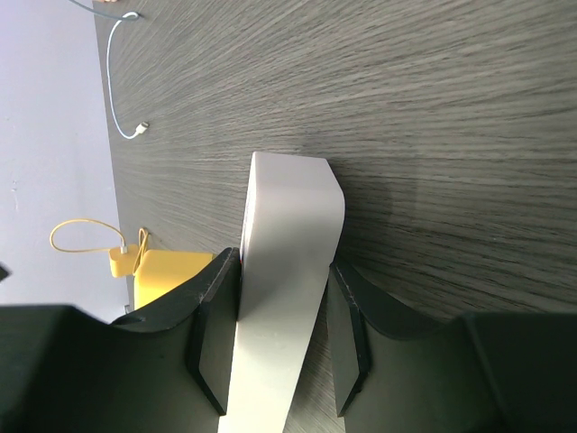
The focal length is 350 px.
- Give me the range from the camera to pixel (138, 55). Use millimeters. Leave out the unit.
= 412
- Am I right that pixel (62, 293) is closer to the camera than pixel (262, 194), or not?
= No.
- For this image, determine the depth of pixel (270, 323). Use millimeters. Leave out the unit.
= 136
